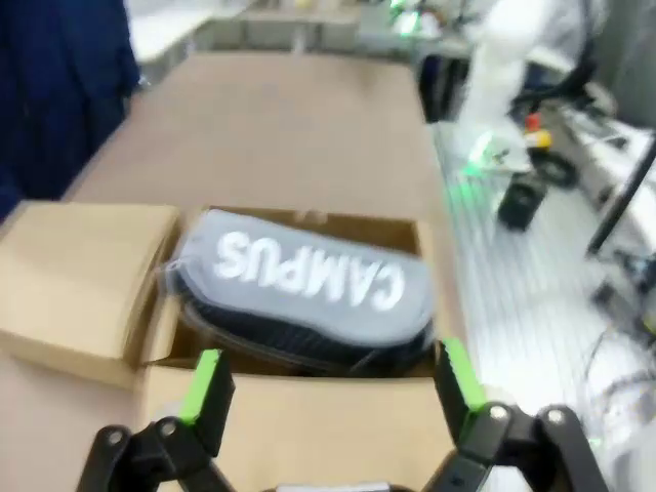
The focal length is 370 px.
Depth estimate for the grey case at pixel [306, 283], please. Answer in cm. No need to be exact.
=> It's about 28 centimetres away.
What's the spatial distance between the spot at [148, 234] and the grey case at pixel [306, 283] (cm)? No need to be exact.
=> Approximately 17 centimetres.
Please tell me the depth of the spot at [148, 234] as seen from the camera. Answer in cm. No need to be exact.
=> Approximately 34 centimetres.
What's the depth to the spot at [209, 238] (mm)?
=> About 281 millimetres from the camera.
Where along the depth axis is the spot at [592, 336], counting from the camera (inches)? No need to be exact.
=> About 21 inches from the camera.
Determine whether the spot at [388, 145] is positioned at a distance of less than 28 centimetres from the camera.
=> no
